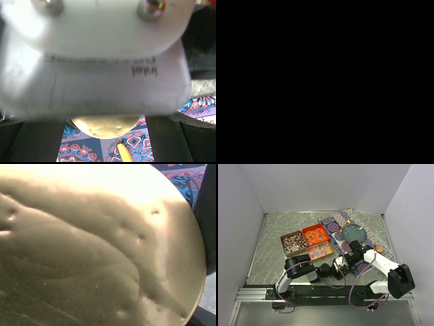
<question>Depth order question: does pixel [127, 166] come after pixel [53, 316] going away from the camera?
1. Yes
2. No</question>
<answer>1. Yes</answer>
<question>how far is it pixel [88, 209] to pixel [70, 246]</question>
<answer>1.4 cm.</answer>
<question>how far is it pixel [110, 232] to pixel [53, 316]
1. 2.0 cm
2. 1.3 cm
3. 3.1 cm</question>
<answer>3. 3.1 cm</answer>
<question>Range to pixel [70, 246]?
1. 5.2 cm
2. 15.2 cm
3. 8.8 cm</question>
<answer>3. 8.8 cm</answer>
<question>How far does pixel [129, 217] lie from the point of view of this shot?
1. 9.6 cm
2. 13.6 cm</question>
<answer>1. 9.6 cm</answer>
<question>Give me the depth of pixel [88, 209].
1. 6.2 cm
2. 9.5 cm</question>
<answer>2. 9.5 cm</answer>
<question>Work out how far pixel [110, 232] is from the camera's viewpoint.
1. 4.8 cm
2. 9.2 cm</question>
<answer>2. 9.2 cm</answer>
